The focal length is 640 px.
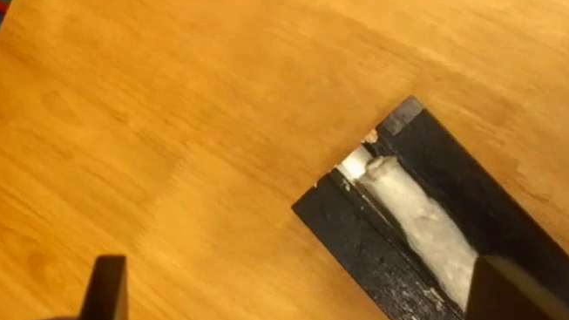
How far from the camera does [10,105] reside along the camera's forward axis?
1.274ft

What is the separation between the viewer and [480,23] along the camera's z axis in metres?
0.321

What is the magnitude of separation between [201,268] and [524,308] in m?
0.239

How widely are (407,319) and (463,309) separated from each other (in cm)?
2.3

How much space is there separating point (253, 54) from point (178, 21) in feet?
0.158

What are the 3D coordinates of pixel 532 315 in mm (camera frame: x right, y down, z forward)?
(51, 33, 141)

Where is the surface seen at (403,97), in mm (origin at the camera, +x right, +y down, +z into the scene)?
(57, -30, 331)

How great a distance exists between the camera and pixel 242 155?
0.352 metres

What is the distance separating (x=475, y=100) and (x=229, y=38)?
0.128 meters

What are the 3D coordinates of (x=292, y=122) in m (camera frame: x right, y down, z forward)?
(0.003, -0.019, 0.345)

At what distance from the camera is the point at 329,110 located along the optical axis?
1.114 feet

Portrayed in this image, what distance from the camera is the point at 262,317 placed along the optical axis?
0.352 m

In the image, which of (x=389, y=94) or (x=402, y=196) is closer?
(x=402, y=196)

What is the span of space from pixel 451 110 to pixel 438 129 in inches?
1.99

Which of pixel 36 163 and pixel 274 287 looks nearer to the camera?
pixel 274 287

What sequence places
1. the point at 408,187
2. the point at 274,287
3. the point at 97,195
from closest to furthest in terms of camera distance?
the point at 408,187 → the point at 274,287 → the point at 97,195

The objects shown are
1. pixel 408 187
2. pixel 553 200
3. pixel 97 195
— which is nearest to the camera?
pixel 408 187

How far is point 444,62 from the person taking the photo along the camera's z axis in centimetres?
32.5

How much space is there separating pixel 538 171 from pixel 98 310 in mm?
248

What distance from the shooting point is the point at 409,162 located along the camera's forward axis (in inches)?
11.03

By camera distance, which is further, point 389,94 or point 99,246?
point 99,246

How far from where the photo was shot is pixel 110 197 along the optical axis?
0.373 metres

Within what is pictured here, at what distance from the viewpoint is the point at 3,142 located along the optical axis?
15.38 inches
